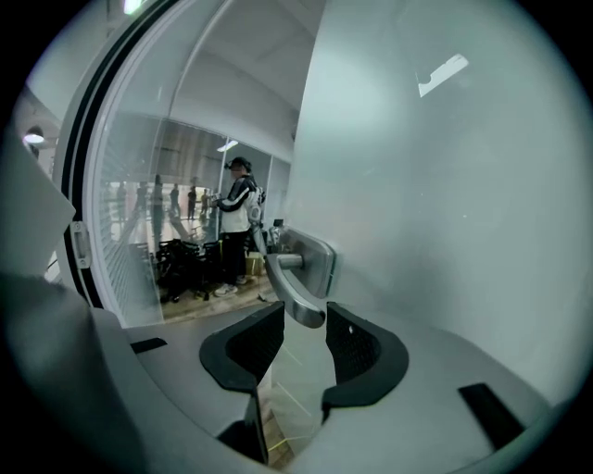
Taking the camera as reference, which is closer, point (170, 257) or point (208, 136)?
point (170, 257)

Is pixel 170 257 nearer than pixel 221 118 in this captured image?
Yes

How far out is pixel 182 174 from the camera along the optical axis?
5.423 feet

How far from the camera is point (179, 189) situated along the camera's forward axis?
1668 millimetres

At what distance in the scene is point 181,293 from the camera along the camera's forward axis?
1206 millimetres

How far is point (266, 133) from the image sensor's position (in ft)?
7.771

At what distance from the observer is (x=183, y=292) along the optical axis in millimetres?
1249

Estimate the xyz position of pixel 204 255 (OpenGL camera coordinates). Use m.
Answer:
(-1.335, -0.298, -1.723)

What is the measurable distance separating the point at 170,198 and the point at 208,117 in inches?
55.88

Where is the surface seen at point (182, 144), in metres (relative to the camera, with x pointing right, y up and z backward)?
(-1.775, 1.371, -1.531)

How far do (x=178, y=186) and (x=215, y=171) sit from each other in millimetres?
656

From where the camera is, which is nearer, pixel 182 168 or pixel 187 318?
pixel 187 318

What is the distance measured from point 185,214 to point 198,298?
1347 millimetres

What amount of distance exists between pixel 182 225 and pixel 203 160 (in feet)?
3.588

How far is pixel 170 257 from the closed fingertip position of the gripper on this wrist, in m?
1.762

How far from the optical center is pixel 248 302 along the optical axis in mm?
1385

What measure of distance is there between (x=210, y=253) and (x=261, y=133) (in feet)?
7.695

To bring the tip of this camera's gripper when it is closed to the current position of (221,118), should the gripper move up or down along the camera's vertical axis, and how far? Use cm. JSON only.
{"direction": "up", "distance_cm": 197.7}

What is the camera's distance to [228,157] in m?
2.120

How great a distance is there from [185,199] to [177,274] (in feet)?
4.008

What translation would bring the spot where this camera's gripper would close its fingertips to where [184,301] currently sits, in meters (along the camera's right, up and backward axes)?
(-1.191, -0.643, -1.025)

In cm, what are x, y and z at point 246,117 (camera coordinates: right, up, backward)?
(-96.8, 212.8, -198.4)

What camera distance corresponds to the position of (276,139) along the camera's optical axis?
255.7 centimetres

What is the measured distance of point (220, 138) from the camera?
75.01 inches
